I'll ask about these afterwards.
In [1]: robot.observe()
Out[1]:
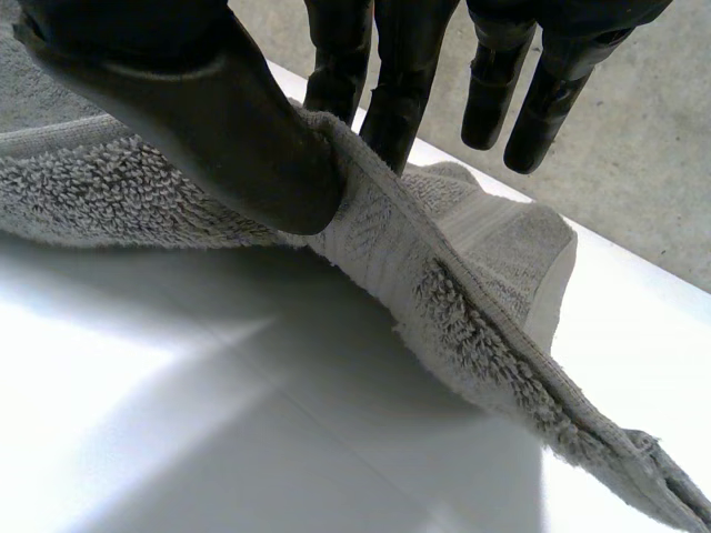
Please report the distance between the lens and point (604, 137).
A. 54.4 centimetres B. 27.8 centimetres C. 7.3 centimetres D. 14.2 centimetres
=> A
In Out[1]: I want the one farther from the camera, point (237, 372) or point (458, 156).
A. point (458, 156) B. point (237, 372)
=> A
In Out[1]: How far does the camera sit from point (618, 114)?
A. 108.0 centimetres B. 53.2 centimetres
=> B
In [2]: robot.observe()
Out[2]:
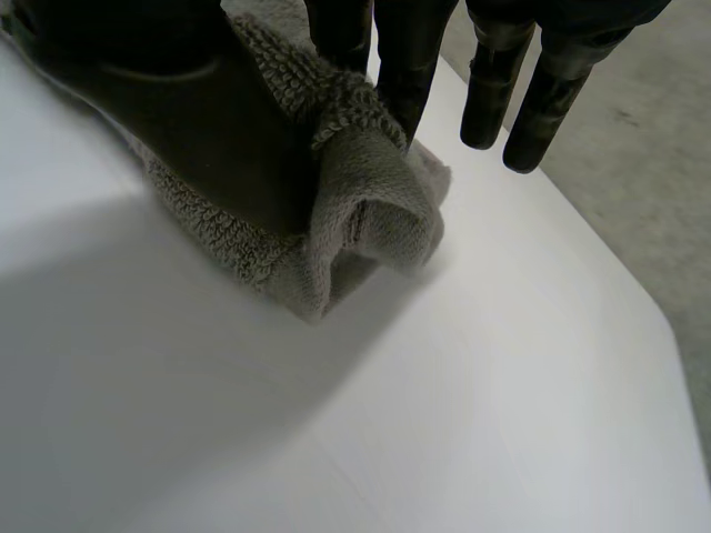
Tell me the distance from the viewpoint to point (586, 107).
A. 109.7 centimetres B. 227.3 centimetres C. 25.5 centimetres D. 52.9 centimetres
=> D
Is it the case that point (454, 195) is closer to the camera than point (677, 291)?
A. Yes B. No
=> A
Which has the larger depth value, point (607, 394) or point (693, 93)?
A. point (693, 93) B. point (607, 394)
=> A
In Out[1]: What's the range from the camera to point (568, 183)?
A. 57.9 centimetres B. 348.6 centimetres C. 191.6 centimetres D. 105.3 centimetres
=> A
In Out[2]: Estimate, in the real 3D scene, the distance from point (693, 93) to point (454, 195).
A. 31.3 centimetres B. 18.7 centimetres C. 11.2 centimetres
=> A
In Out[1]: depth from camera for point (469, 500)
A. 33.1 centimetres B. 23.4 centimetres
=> B
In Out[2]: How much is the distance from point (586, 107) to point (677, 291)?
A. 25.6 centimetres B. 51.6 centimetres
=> A
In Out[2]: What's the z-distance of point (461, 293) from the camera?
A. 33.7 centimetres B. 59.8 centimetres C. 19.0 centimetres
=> A
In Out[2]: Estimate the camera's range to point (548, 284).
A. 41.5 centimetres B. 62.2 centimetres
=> A
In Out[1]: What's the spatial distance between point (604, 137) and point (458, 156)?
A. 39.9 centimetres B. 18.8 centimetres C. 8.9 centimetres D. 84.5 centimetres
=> B
